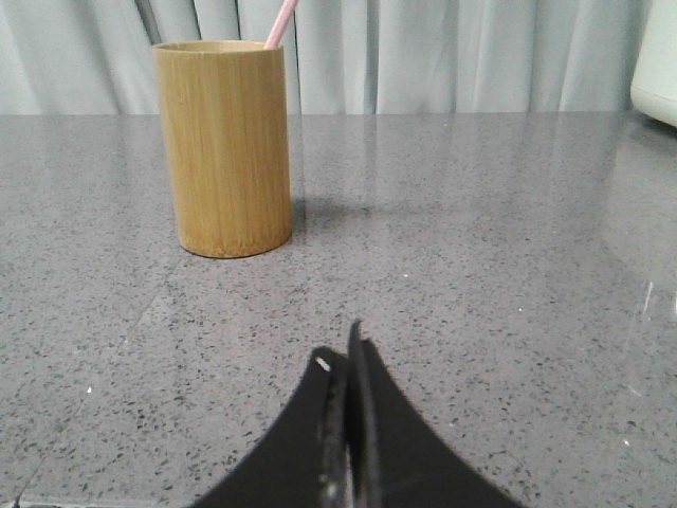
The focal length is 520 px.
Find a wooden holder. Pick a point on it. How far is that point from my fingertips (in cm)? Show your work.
Where the fingertips would meet: pixel (348, 384), depth ≈ 11.7 cm
Wooden holder: pixel (223, 146), depth ≈ 31.4 cm
Ahead = object depth - fingertip depth = 31.4 - 11.7 = 19.7 cm
Right of the fingertips ≈ -7.0 cm
Down from the fingertips ≈ -8.9 cm
Total distance = √(ahead² + right² + down²) = √(19.7² + (-7.0)² + (-8.9)²) = 22.7 cm
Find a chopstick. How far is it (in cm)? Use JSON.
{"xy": [280, 22], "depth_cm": 31.2}
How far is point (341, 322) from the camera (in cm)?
28.1
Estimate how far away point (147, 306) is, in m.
0.299
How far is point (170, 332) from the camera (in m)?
0.275
